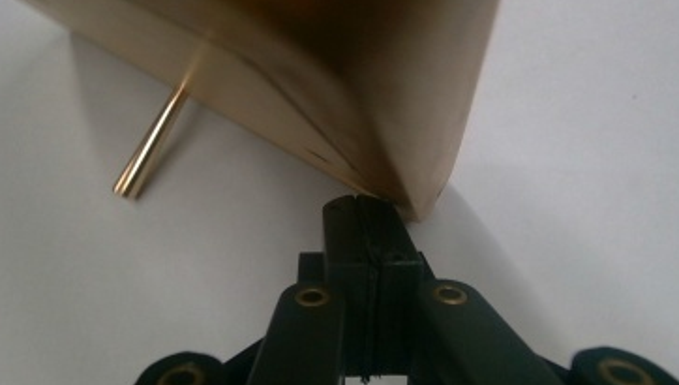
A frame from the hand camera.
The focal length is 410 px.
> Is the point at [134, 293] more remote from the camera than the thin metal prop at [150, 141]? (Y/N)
N
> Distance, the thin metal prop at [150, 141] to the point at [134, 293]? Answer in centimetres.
The distance from the thin metal prop at [150, 141] to the point at [134, 293] is 5.5cm.
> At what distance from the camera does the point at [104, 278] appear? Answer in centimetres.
In camera coordinates, the point at [104, 278] has a depth of 12.1cm.
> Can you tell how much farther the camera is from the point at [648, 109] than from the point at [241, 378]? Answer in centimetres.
The point at [648, 109] is farther from the camera than the point at [241, 378] by 9.3cm.
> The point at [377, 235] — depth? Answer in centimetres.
From the look of it, the point at [377, 235] is 8.6cm from the camera.
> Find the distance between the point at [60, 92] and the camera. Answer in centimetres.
Along the camera's viewing axis, the point at [60, 92] is 15.3cm out.
